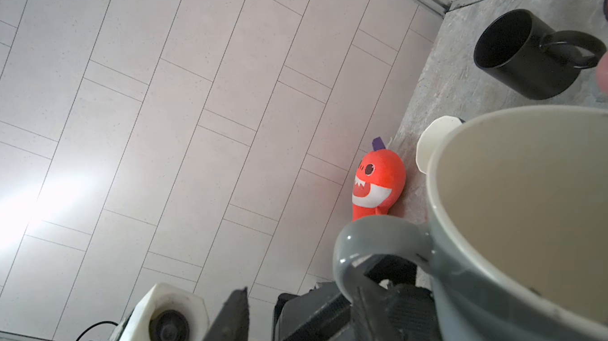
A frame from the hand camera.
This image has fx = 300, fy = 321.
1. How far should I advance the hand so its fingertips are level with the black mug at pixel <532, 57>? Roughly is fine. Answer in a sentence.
The fingertips would come level with the black mug at pixel <532, 57> after a forward move of 32cm.
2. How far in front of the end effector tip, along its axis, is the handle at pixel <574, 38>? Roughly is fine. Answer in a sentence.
Ignoring sideways offset, the handle at pixel <574, 38> is ahead of the fingertips along the gripper's axis by 29cm.
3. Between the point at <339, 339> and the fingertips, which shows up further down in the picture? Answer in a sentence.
The point at <339, 339> is further down in the picture.
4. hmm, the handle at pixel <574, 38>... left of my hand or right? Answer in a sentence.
To line up with the handle at pixel <574, 38>, the gripper must shift right.
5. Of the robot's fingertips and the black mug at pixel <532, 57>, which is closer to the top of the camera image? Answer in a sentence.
The black mug at pixel <532, 57> is nearer the top of the camera image than the robot's fingertips.
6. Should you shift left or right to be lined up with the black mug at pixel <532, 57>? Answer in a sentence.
Relative to my fingers, the black mug at pixel <532, 57> is on my right.
